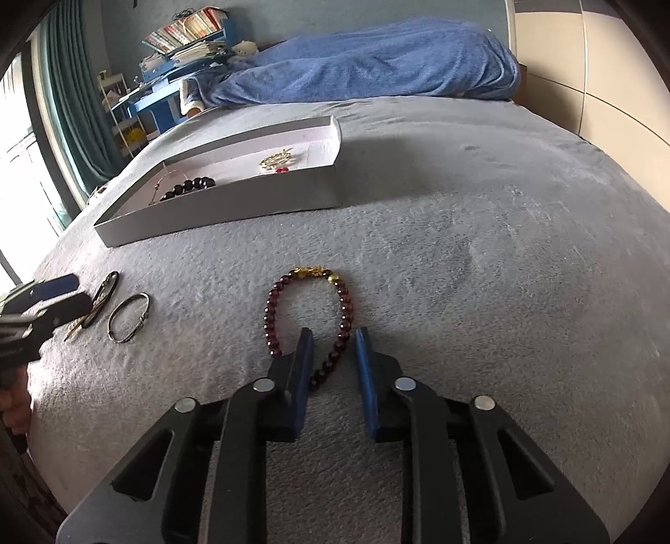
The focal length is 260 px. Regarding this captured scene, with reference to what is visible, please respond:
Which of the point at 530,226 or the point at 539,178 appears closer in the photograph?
the point at 530,226

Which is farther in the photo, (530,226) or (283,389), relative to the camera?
(530,226)

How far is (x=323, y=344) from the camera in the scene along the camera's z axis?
0.397 ft

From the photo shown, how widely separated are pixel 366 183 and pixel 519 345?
0.610 feet

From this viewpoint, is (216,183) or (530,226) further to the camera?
(216,183)

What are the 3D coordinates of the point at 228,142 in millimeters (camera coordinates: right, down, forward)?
(-155, -197, 327)

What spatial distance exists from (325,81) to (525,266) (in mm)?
954

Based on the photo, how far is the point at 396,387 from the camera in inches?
2.79

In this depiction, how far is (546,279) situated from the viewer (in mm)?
124

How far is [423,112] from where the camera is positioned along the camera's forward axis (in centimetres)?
45.4

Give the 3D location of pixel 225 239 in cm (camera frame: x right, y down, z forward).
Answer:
(-8.6, -2.9, 19.5)

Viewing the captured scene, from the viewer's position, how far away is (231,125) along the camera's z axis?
23.79 inches

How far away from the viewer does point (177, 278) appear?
6.71 inches

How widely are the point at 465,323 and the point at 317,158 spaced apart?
24.5cm

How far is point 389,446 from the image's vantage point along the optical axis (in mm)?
82

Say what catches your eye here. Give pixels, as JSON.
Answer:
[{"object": "garnet bracelet", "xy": [308, 312]}]

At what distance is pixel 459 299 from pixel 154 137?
90.65 inches

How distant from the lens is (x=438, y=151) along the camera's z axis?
27.7cm
